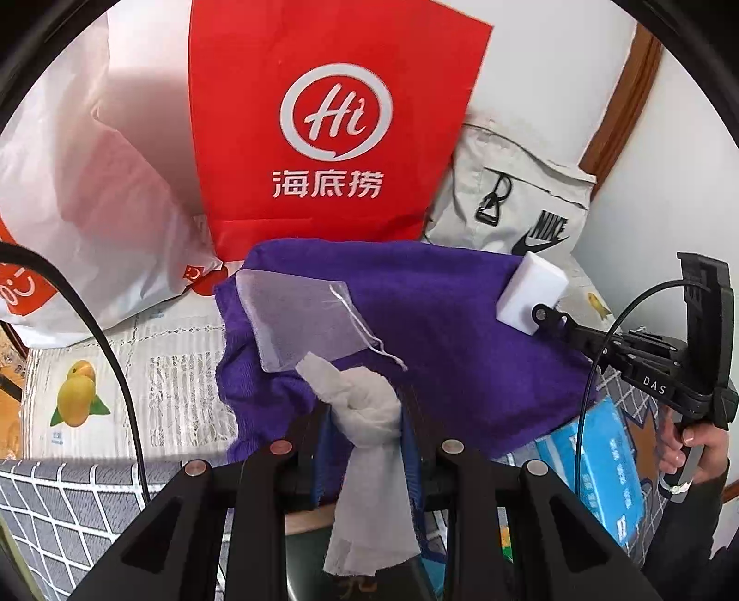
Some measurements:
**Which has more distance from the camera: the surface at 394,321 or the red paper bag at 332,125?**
the surface at 394,321

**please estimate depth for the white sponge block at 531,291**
249 mm

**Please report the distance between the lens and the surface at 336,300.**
252 mm

